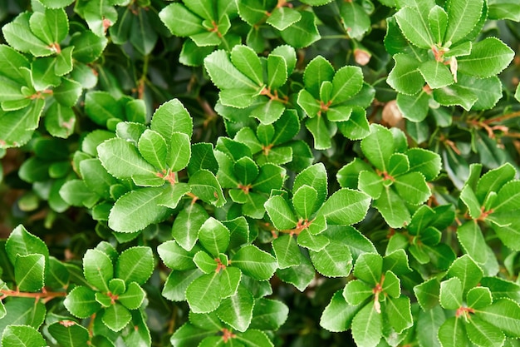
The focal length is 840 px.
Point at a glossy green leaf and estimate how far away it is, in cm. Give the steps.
Position in the image: (237, 309)
Opposite edges: (231, 326), (244, 288)
Span in pixels = √((244 − 231)² + (326 − 288)²) = 40 px
Actual span ≈ 2.9 cm
Depth = focal length × actual span ÷ span in pixels = 840 × 2.9 ÷ 40 = 60.9 cm
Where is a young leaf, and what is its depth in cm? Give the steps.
Position in the image: (138, 210)
Opposite edges: (108, 223), (161, 200)
Span in pixels = √((161 − 108)² + (223 − 200)²) = 58 px
Actual span ≈ 4.1 cm
Depth = focal length × actual span ÷ span in pixels = 840 × 4.1 ÷ 58 = 59.4 cm
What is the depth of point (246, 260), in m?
0.593
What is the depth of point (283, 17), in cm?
63.7
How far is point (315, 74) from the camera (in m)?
0.636
